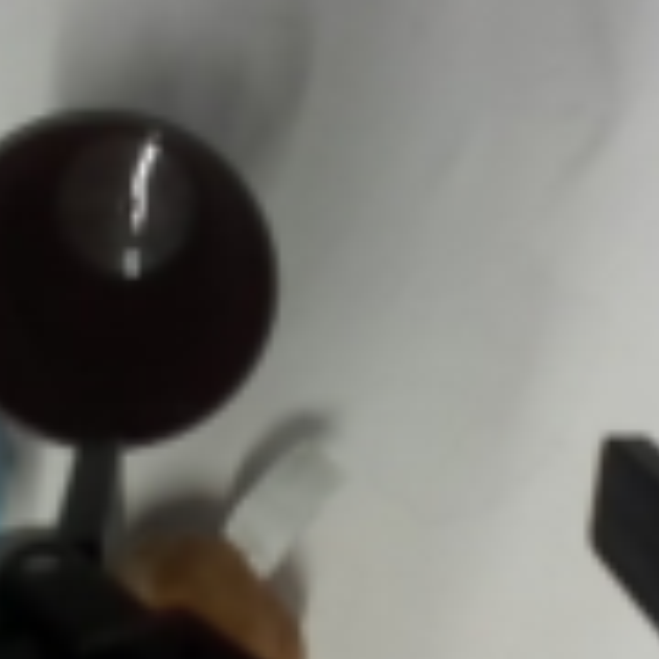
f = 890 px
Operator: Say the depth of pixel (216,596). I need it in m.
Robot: Approx. 0.338 meters.
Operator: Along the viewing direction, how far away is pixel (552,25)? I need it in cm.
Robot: Approx. 35.4 centimeters.
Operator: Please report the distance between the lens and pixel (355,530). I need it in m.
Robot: Approx. 0.402 meters.
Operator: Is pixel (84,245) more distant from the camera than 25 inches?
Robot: No.
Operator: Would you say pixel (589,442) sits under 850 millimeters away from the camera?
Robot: Yes.
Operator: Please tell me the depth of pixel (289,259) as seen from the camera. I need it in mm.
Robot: Approx. 363 millimeters.
